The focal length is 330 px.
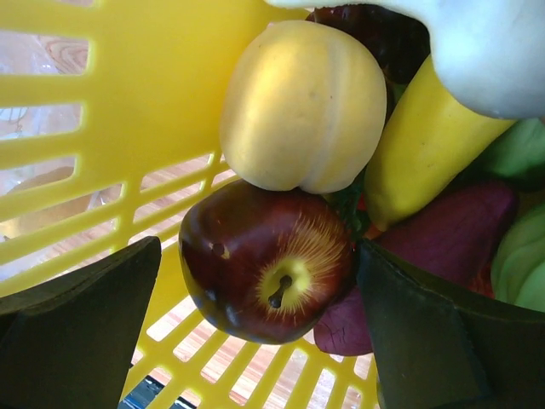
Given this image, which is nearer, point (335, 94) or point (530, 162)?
point (335, 94)

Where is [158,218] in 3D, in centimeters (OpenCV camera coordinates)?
(-4.8, 0.7, 14.4)

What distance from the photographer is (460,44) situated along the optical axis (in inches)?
3.20

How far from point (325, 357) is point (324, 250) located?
0.246ft

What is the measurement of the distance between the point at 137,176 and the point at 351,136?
0.250ft

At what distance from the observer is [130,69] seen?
9.0cm

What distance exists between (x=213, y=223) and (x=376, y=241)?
0.081m

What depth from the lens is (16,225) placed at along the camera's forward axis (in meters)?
0.091

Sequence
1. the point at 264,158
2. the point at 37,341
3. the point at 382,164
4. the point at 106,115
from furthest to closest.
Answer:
the point at 382,164 > the point at 264,158 > the point at 106,115 > the point at 37,341

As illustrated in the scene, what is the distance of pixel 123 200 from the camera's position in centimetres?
11.7

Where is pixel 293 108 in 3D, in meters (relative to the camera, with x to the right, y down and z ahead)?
(0.007, -0.029, 0.104)

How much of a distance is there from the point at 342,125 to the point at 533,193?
0.304ft

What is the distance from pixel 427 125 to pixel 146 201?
10.7 centimetres

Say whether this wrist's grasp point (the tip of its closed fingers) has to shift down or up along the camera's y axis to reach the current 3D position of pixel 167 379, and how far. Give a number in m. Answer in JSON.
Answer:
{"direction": "down", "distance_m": 0.056}

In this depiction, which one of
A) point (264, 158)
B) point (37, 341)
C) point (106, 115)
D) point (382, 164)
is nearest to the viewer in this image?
point (37, 341)

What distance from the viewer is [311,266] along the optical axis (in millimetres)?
129

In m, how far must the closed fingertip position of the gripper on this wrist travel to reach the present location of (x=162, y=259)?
0.052

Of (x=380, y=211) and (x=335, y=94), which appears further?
(x=380, y=211)

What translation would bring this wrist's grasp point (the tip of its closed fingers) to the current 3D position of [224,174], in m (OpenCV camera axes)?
(-0.017, -0.034, 0.021)

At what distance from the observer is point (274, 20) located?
13.0 cm

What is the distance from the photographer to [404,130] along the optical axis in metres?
0.123

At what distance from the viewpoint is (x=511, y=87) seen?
0.075 m

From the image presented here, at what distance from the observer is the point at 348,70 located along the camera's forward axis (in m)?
0.107

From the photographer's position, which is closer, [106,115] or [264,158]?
[106,115]

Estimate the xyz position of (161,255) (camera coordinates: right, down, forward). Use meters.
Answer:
(-0.055, 0.027, 0.169)

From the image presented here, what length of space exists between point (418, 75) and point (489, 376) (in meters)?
0.095

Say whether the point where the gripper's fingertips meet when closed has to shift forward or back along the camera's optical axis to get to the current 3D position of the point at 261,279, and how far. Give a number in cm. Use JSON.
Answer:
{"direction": "back", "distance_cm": 2.5}
